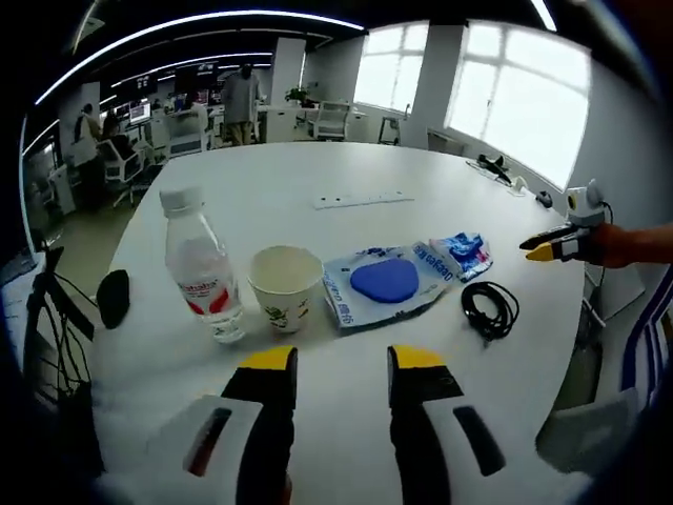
Q1. what depth is point (277,210) at
A1. The range from the camera to point (277,210) is 42.8 cm.

Q2. Could you estimate how far point (431,343) is from the camera?
A2. Point (431,343) is at a depth of 24.7 cm.

Q3. Which sits closer to the camera, point (335,296) or point (225,335), in this frame?
A3. Comparing how far point (335,296) and point (225,335) are from the camera, the nearer is point (225,335).

Q4. Point (431,343) and point (470,241): distance?
A4. The distance of point (431,343) from point (470,241) is about 28.0 cm.

Q5. distance from point (335,296) to point (277,210)?
A5. The estimated distance from point (277,210) to point (335,296) is 24.6 cm.

Q6. dist point (225,335) to point (205,146)?
A6. The actual distance between point (225,335) and point (205,146) is close to 250.0 cm.

